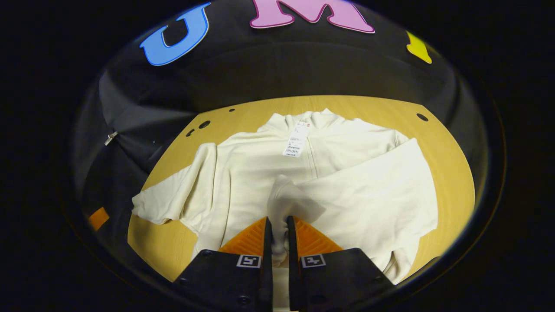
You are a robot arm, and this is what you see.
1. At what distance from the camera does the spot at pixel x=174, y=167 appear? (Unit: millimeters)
357 mm
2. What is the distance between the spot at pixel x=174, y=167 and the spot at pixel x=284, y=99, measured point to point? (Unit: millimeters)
489 mm
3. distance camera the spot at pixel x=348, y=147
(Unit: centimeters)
27.0 cm
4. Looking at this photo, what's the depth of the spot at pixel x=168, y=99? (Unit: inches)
17.4 in
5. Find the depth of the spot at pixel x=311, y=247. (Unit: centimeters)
7.8 cm
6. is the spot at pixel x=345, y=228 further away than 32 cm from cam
no
